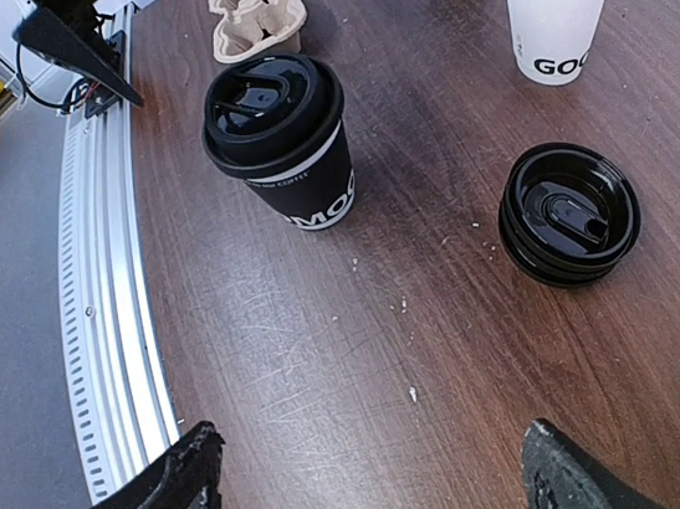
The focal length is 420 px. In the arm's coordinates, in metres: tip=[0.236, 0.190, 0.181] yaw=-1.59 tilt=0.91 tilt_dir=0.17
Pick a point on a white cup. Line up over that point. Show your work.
White cup: at (553, 21)
Going straight down, the gripper lands at: (437, 432)
Gap right in the image ≈ 0.116 m
Gap up in the image ≈ 0.252 m
Image right, in the arm's axes = (cos(yaw), sin(yaw)) = (cos(-1.59), sin(-1.59)) = (-0.019, -1.000)
Image up, in the arm's axes = (-sin(yaw), cos(yaw)) = (1.000, -0.019)
Move = gap right × image right + gap up × image up = 0.116 × (-0.019, -1.000) + 0.252 × (1.000, -0.019) = (0.250, -0.121) m
Target = tip + move = (0.236, 0.190) + (0.250, -0.121) = (0.486, 0.069) m
Distance to move = √(0.250² + (-0.121)²) = 0.278 m
Lined up to begin with (within 0.02 m)? 0.278 ≥ 0.02, so no
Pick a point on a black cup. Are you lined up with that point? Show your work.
Black cup: at (275, 133)
Going straight down, the gripper lands at: (437, 432)
Gap right in the image ≈ -0.062 m
Gap up in the image ≈ 0.147 m
Image right, in the arm's axes = (cos(yaw), sin(yaw)) = (cos(-1.59), sin(-1.59)) = (-0.019, -1.000)
Image up, in the arm's axes = (-sin(yaw), cos(yaw)) = (1.000, -0.019)
Move = gap right × image right + gap up × image up = -0.062 × (-0.019, -1.000) + 0.147 × (1.000, -0.019) = (0.148, 0.059) m
Target = tip + move = (0.236, 0.190) + (0.148, 0.059) = (0.384, 0.249) m
Distance to move = √(0.148² + 0.059²) = 0.159 m
Lined up (within 0.02 m)? 0.159 ≥ 0.02, so no
